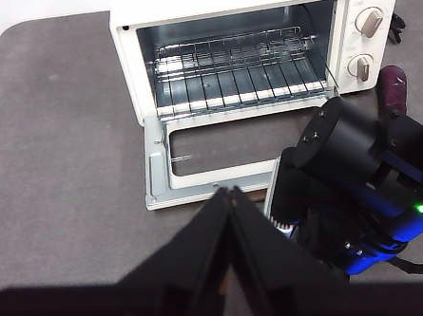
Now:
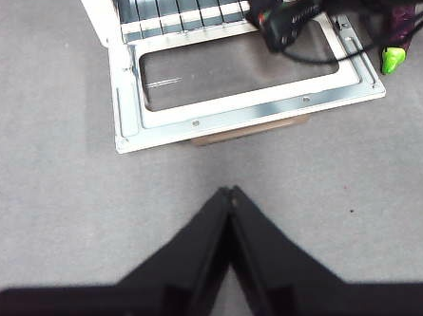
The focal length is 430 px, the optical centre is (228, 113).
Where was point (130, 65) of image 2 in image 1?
[162, 139]
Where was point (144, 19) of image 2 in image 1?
[176, 104]
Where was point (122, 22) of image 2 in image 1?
[157, 106]
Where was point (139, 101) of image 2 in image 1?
[167, 167]
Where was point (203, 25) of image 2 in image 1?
[225, 108]
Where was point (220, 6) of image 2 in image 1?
[239, 94]
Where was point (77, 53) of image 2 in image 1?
[116, 133]
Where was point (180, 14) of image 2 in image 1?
[206, 100]
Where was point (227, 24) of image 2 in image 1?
[245, 108]
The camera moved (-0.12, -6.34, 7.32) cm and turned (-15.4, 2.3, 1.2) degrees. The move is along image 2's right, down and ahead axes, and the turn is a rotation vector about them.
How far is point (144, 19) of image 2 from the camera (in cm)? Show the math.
Same point in image 1: (176, 104)
Lens distortion: small
Without the rotation = (176, 104) rotated by (15.4, -2.3, -1.2) degrees = (154, -14)
Shift in y = -14 - 19 = -33 px
Pixels from centre = -14 - 113 = -127 px
Depth = (focal length · move down - pixels from centre · move ahead) / shift = (430 · (-6.34) - (-127) · 7.32) / (-33) = (-2726.2 - (-929.64)) / (-33) = -1796.56 / (-33) = 54.4 cm
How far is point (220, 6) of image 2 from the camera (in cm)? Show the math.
Same point in image 1: (239, 94)
Lens distortion: small
Without the rotation = (239, 94) rotated by (15.4, -2.3, -1.2) degrees = (220, -26)
Shift in y = -26 - 6 = -32 px
Pixels from centre = -26 - 113 = -139 px
Depth = (focal length · move down - pixels from centre · move ahead) / shift = (430 · (-6.34) - (-139) · 7.32) / (-32) = (-2726.2 - (-1017.48)) / (-32) = -1708.72 / (-32) = 53.4 cm
